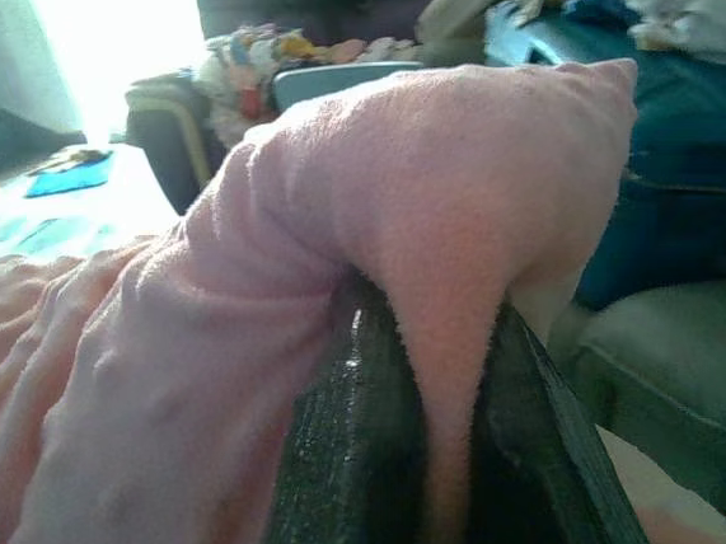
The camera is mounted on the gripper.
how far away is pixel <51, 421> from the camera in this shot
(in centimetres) 11.1 centimeters
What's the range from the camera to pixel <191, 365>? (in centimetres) 9.8 centimeters
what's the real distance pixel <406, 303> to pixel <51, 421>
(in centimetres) 8.9 centimeters
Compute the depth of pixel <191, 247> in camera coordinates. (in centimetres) 11.1 centimeters
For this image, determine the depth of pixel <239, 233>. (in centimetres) 10.2 centimeters
